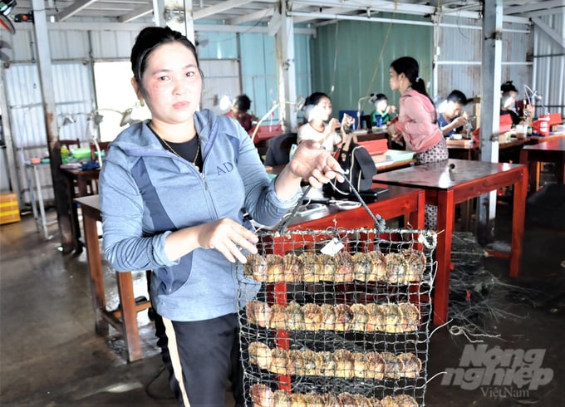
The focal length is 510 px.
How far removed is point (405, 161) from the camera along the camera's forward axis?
470 centimetres

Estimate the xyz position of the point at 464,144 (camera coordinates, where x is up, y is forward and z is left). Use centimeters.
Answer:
(66, 582, -205)

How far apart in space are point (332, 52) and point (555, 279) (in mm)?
9357

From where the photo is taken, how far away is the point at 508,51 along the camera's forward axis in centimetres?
1130

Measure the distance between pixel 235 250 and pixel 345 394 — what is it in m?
0.63

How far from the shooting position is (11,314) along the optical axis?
393 cm

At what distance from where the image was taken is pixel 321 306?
1599 mm

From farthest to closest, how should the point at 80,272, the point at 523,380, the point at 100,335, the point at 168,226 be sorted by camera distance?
the point at 80,272 > the point at 100,335 > the point at 523,380 > the point at 168,226

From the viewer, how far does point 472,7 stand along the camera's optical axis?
8617 millimetres

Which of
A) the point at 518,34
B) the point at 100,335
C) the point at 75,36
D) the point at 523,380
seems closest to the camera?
the point at 523,380

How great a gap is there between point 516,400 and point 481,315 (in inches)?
37.1

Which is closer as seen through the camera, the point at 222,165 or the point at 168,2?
the point at 222,165

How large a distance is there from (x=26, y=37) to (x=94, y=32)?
1227 mm

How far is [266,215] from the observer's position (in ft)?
5.06

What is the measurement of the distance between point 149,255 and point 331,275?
0.56 m

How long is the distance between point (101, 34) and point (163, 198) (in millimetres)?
8755

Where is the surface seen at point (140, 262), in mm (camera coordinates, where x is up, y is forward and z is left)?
(-151, 1311, 363)

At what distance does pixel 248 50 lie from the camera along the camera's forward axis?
1132 cm

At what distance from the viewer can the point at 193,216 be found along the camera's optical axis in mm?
1428

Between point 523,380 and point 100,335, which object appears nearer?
point 523,380

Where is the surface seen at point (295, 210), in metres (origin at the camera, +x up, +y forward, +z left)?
(-0.02, 1.37, -0.03)

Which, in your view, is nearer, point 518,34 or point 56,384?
point 56,384

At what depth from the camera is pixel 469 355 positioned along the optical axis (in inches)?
114
